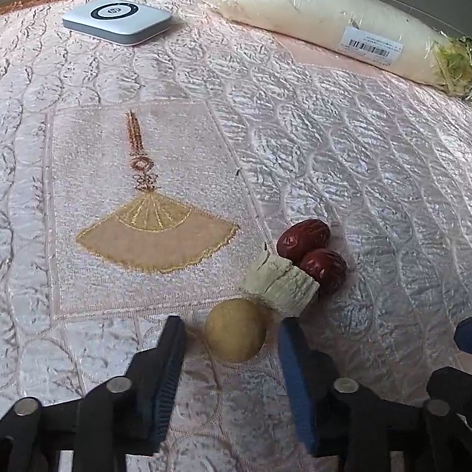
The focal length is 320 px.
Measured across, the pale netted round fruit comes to 2.3 cm.
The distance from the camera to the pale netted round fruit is 11.4 cm.
